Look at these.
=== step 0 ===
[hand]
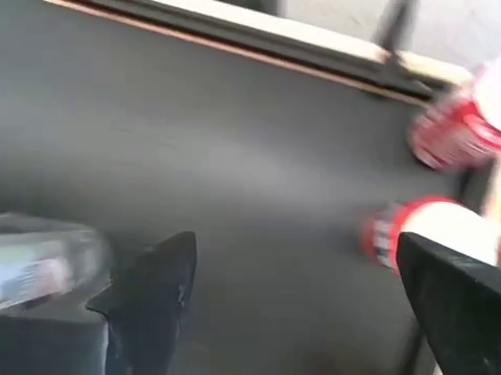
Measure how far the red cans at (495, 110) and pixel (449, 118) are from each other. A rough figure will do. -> Roughly 4 cm
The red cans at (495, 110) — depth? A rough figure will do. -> Roughly 22 cm
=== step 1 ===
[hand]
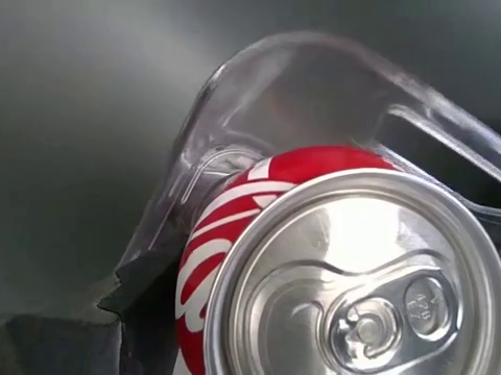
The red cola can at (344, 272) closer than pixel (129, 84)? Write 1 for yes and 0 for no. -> 1
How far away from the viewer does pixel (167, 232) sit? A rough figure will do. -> Roughly 18 cm
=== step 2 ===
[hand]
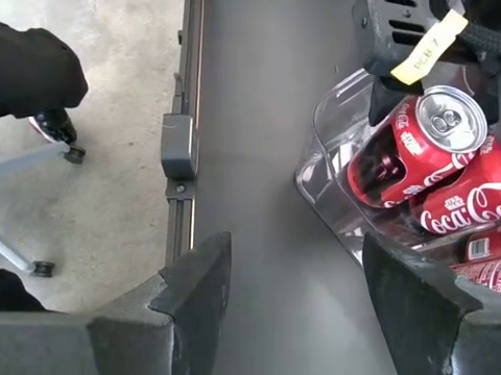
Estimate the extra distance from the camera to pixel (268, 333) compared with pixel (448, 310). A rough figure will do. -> Roughly 24 cm
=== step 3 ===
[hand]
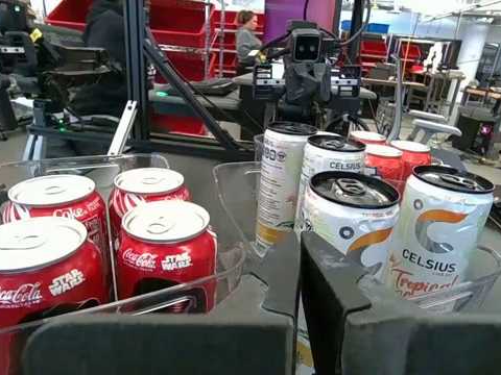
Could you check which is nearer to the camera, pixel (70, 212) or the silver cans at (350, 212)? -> The silver cans at (350, 212)
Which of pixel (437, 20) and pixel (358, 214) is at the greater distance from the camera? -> Pixel (437, 20)
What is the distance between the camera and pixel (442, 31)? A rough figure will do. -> Roughly 406 cm
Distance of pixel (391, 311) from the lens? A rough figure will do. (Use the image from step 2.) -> Roughly 8 cm
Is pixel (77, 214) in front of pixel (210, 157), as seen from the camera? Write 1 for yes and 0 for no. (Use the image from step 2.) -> 0
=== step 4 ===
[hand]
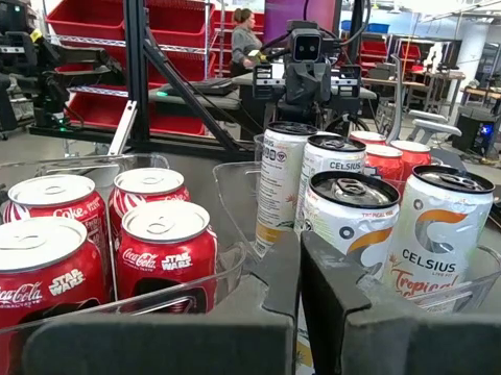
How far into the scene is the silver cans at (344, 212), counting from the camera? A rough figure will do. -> Roughly 19 cm
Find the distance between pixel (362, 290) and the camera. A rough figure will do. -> Roughly 7 cm
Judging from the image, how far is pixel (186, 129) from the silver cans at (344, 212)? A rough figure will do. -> Roughly 85 cm
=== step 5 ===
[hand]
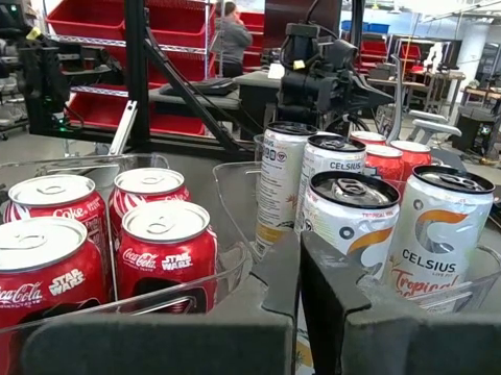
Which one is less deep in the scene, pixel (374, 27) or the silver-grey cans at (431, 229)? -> The silver-grey cans at (431, 229)
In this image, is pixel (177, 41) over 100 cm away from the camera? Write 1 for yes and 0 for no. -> 1
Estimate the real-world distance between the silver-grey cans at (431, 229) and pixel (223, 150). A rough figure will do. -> Roughly 64 cm
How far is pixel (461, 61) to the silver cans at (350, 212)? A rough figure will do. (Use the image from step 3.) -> Roughly 493 cm
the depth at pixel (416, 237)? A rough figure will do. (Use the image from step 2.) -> Roughly 32 cm
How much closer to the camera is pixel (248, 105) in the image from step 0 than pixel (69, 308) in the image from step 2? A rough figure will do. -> 66 cm
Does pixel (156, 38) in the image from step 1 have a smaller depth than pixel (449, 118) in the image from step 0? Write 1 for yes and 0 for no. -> 1
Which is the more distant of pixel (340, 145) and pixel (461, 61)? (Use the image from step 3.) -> Pixel (461, 61)
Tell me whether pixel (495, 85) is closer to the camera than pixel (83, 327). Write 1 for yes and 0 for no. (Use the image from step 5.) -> 0
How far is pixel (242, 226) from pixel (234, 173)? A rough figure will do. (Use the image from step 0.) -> Roughly 6 cm
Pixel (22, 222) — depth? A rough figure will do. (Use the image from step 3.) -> Roughly 20 cm
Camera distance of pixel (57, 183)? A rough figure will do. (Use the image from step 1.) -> Roughly 17 cm
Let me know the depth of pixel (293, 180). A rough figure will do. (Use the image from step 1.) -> Roughly 8 cm
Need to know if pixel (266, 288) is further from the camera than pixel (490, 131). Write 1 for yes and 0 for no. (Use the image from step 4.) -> 0
